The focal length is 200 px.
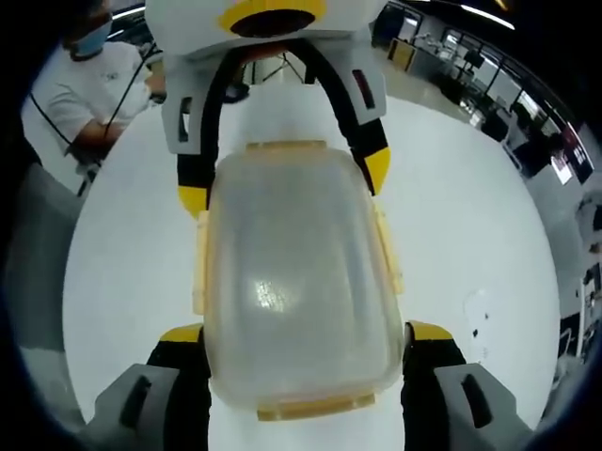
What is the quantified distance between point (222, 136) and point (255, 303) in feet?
0.802

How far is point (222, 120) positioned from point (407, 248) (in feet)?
1.048

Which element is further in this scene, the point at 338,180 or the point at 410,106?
the point at 410,106

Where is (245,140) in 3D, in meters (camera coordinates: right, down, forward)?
(-0.081, -0.124, 0.244)

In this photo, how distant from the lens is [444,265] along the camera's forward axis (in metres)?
0.191

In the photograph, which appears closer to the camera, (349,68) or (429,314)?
(349,68)

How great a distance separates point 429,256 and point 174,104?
264 mm

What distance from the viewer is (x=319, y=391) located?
0.085 meters

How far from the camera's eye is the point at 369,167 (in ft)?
0.417

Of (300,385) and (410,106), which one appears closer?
(300,385)

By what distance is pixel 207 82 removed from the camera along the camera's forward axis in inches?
2.81

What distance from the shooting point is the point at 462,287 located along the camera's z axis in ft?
0.592

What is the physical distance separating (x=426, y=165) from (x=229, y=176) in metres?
0.290

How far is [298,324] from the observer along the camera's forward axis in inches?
3.93

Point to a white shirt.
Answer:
(90, 90)

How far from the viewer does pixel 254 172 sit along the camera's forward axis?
5.20 inches

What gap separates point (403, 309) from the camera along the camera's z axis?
166 mm

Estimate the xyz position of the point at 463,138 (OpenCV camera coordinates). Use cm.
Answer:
(41.5, -24.1, 35.3)
